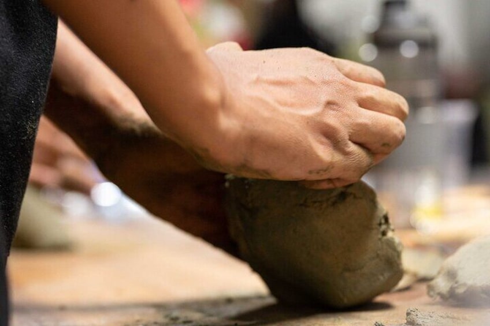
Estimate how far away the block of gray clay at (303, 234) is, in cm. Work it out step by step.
Edge pixels: (232, 239), (398, 239)
Real span ≈ 9.7 cm
Span in the image = 398 - 232 = 166 px
Focal length ≈ 1810 px
Distance = focal length * real span / span in the image = 1810 * 9.7 / 166 = 105.8 cm
